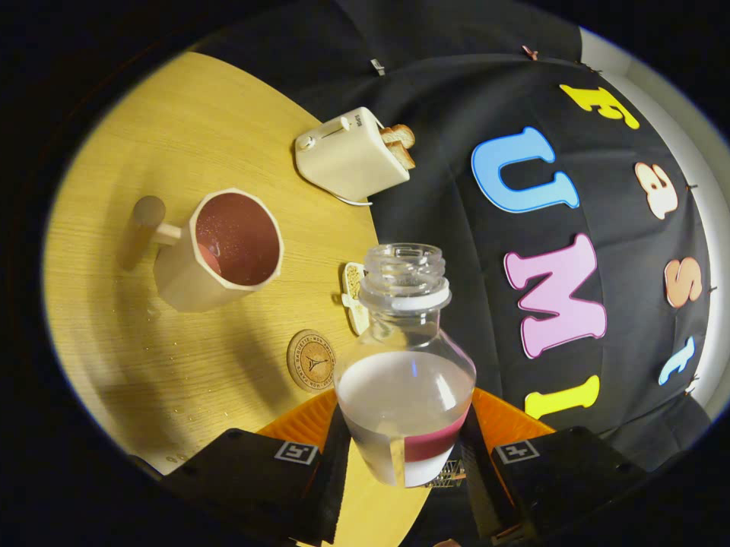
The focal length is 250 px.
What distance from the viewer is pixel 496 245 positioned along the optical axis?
0.615 m

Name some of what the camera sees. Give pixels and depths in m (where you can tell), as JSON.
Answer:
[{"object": "beige faceted cup", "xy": [220, 251], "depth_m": 0.216}, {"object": "round cork coaster", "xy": [311, 360], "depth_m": 0.305}, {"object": "clear plastic bottle", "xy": [404, 365]}, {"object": "wooden table", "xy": [167, 144]}, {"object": "cream toaster", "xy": [350, 156], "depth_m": 0.373}]

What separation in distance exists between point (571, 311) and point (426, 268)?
730 mm

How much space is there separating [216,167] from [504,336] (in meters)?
0.797

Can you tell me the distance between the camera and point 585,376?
19.41 inches

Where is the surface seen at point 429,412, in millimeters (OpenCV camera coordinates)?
(22, 60, 78)

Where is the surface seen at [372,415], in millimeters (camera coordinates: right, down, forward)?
(1, 62, 82)

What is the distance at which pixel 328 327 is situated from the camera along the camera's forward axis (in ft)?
1.225

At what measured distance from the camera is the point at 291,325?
31.4 centimetres

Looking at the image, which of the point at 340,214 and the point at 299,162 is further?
the point at 340,214

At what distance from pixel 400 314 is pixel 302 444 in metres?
0.069

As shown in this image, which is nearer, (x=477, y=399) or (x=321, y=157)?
(x=477, y=399)

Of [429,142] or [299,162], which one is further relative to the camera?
[429,142]

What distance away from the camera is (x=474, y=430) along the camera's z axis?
0.077 m

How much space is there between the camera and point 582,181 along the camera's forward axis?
1.608 feet

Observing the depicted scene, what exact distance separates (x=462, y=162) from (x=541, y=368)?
0.768 meters

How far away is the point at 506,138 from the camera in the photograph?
0.579 m

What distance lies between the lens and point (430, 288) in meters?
0.082
